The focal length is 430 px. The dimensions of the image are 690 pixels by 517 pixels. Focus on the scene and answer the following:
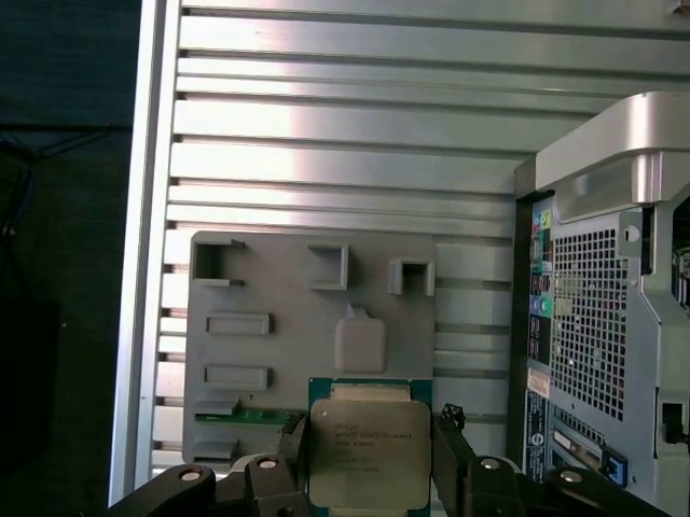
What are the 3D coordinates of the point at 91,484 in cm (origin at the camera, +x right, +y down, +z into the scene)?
(-72.1, 62.8, 120.5)

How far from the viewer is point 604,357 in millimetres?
259

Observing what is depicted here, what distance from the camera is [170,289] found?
1.264 feet

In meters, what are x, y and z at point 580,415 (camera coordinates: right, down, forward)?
(0.155, 0.099, 0.277)

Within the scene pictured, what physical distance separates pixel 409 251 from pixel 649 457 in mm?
220

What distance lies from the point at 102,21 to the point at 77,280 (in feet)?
2.554

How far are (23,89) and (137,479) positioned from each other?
1.372 metres

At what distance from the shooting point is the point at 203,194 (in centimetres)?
38.9

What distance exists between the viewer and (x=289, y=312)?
37.6 cm

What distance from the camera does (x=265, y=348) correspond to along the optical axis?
37.5 cm

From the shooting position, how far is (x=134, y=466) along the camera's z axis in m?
0.382

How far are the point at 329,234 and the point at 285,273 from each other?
0.172 feet

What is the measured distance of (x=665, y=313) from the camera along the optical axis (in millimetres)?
215

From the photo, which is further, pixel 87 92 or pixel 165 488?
pixel 87 92

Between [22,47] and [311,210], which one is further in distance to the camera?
[22,47]

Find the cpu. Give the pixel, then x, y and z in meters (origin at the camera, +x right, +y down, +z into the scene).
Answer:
(367, 452), at (0.008, 0.067, 0.150)

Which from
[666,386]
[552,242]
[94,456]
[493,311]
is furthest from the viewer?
[94,456]

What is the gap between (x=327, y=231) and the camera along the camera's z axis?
1.264ft
